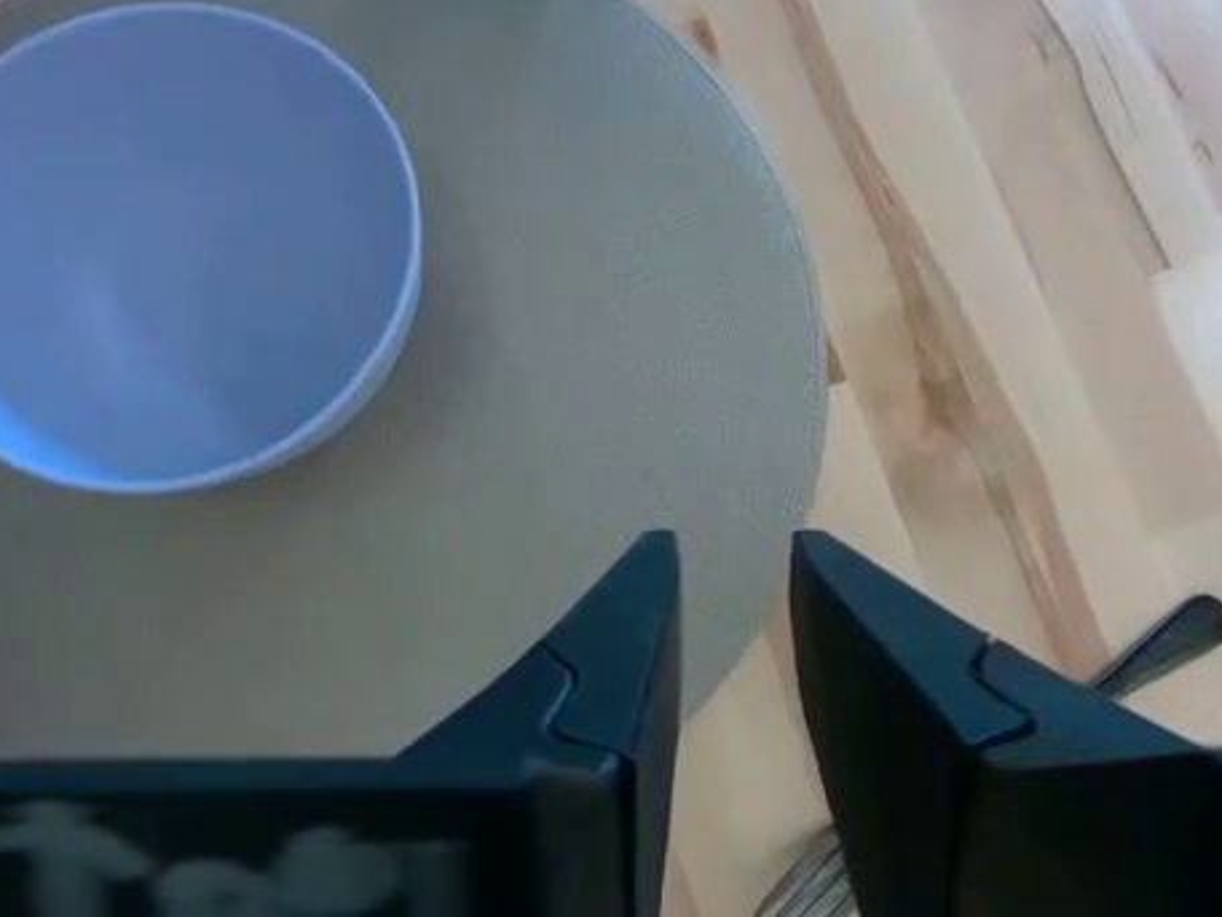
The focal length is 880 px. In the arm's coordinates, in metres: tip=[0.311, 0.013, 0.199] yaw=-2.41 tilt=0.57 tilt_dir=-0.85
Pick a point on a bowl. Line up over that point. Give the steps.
Bowl: at (154, 215)
Spot straight below the gripper: (691, 603)
Error right in the image: about -0.191 m
Error up in the image: about 0.131 m
Image right, in the arm's axes = (cos(yaw), sin(yaw)) = (cos(-2.41), sin(-2.41)) = (-0.744, -0.668)
Image up, in the arm's axes = (-sin(yaw), cos(yaw)) = (0.668, -0.744)
Move = error right * image right + error up * image up = -0.191 * (-0.744, -0.668) + 0.131 * (0.668, -0.744) = (0.230, 0.030) m
Target = tip + move = (0.311, 0.013) + (0.230, 0.030) = (0.541, 0.043) m
Distance to move = sqrt(0.230^2 + 0.030^2) = 0.232 m
Lined up before the move (within 0.02 m)? 0.232 >= 0.02, so no
